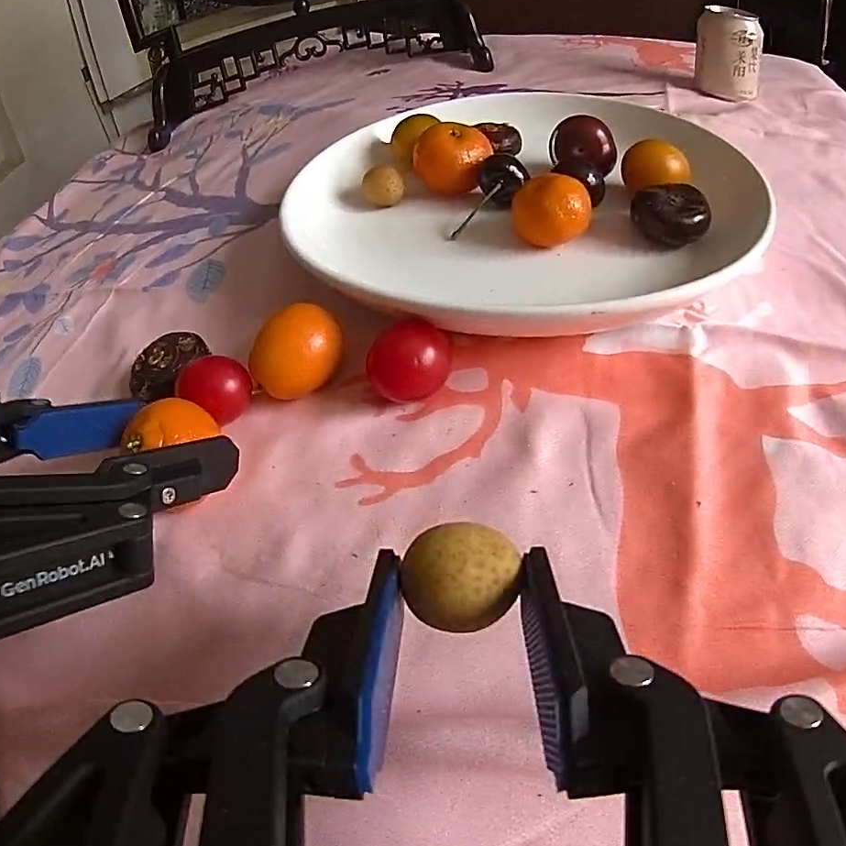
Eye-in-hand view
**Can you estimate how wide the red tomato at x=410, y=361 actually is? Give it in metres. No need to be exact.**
Approximately 0.03 metres.

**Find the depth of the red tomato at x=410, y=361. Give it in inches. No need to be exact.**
Approximately 8 inches.

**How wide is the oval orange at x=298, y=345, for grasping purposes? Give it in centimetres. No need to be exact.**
Approximately 4 centimetres.

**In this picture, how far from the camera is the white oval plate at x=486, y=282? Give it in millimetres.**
Approximately 248 millimetres.

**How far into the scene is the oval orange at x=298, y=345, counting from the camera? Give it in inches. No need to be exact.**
Approximately 8 inches.

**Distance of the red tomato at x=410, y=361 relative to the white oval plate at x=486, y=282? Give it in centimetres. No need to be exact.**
Approximately 7 centimetres.

